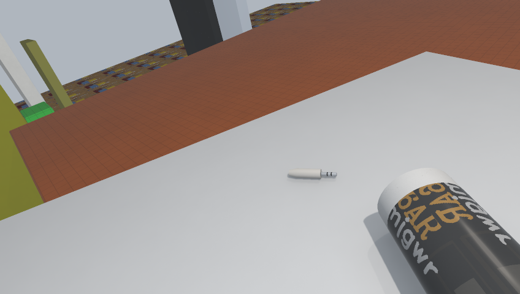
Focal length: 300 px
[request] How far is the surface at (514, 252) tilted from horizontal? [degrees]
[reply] 22°
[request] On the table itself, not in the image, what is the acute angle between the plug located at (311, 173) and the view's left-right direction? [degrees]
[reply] 17°
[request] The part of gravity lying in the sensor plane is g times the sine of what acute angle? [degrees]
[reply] 58°
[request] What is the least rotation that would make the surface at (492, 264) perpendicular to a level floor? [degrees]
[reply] 80°
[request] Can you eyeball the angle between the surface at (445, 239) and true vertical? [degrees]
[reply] 60°
